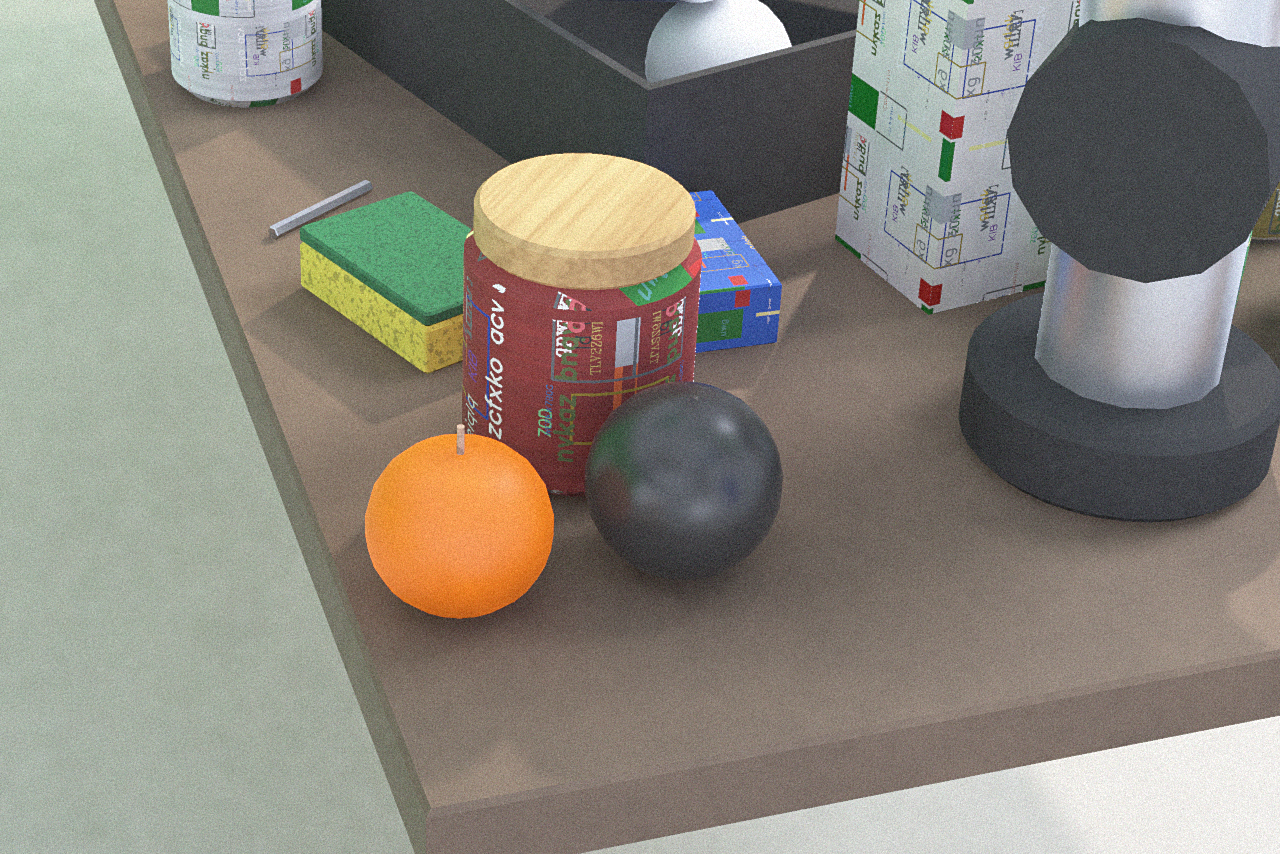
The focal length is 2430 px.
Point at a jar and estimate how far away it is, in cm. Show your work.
Position in the image: (574, 303)
Endpoints: (575, 495), (586, 153)
Span in the image = √((586 − 575)² + (495 − 153)²) = 342 px
Actual span ≈ 12.2 cm
Depth = focal length × actual span ÷ span in the image = 2430 × 12.2 ÷ 342 = 86.7 cm
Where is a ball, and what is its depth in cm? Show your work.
Position in the image: (683, 480)
Endpoints: (613, 410), (753, 551)
Span in the image = √((753 − 613)² + (551 − 410)²) = 199 px
Actual span ≈ 6.6 cm
Depth = focal length × actual span ÷ span in the image = 2430 × 6.6 ÷ 199 = 80.6 cm
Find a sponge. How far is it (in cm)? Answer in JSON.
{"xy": [393, 275], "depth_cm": 93.7}
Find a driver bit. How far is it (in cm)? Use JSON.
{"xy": [320, 209], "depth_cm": 103.0}
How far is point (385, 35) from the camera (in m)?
1.145
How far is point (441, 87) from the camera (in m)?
1.116
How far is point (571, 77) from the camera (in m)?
1.023
